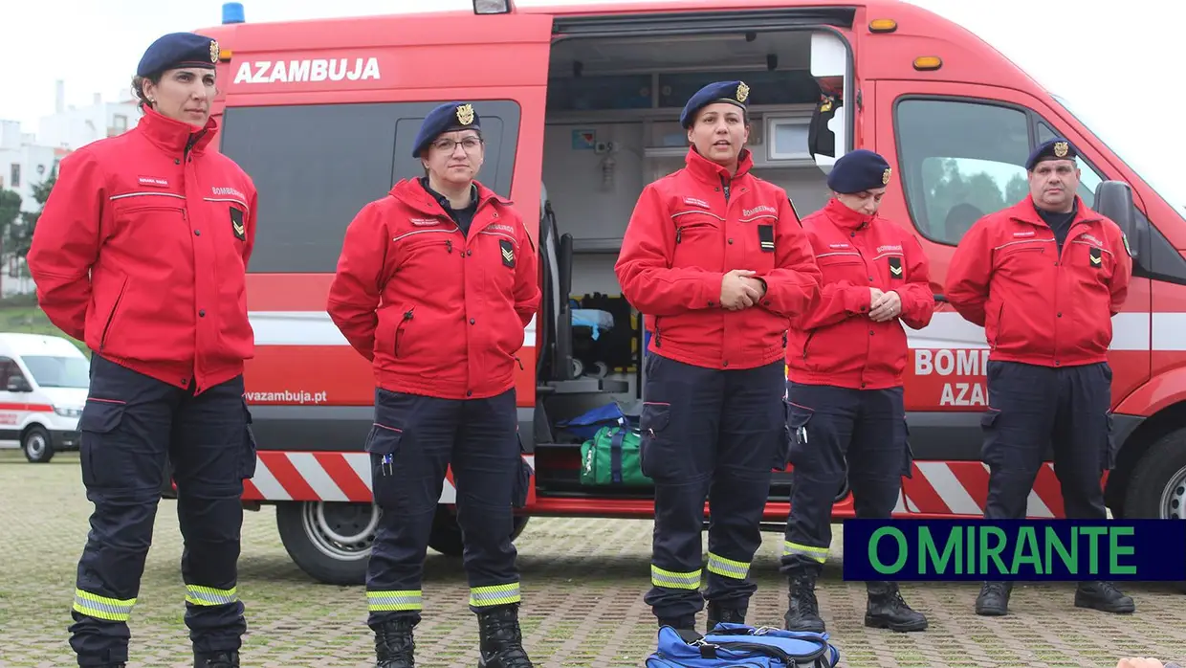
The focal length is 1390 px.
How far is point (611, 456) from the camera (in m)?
6.69
